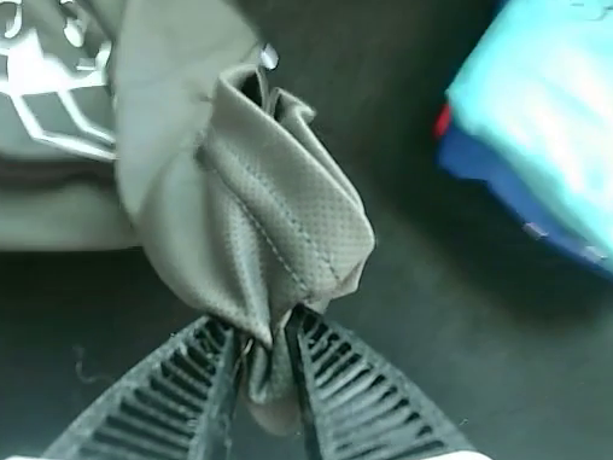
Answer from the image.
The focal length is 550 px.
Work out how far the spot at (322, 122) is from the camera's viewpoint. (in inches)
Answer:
12.7 inches
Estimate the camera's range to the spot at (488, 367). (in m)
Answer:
0.321 meters
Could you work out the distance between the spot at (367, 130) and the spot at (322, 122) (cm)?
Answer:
2.8 centimeters
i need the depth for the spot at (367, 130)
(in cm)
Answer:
33.0 centimeters
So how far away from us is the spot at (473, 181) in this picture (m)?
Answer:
0.339 meters
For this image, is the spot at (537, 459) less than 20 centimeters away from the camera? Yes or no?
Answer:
no
